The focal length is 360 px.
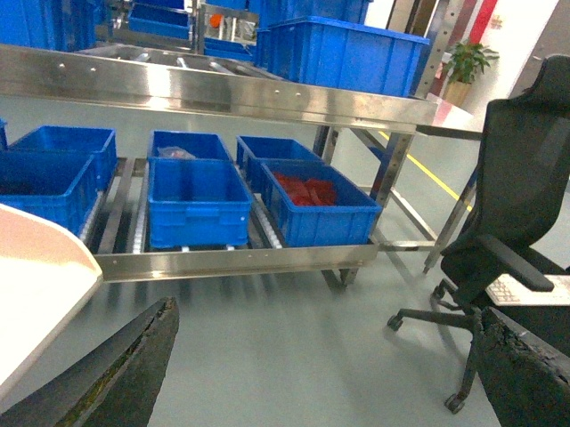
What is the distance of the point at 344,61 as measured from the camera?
3.066 feet

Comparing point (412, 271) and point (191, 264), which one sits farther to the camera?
point (412, 271)

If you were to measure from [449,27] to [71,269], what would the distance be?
3.876 feet

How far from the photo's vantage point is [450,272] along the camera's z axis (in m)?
1.29

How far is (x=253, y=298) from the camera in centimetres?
151.8

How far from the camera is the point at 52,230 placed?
0.735 feet

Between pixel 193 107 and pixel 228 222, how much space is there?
1.359 ft

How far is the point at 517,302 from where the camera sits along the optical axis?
1133 millimetres

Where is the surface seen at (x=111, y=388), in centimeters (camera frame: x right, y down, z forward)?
(-3.7, 3.4, 7.2)

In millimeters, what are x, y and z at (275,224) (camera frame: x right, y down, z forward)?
(-64, 16, 1444)

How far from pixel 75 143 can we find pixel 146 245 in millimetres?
870

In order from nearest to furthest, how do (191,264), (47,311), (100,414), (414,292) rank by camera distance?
(100,414), (47,311), (191,264), (414,292)

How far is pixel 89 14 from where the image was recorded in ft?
3.37

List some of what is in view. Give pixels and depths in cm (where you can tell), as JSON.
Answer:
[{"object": "black office chair", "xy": [517, 197]}, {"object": "tray", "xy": [62, 206], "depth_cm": 104.0}]

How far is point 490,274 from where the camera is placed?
1.08m

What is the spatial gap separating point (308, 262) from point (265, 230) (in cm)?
21.6

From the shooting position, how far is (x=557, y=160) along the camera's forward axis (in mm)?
1299

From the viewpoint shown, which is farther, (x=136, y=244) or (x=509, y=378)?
(x=136, y=244)
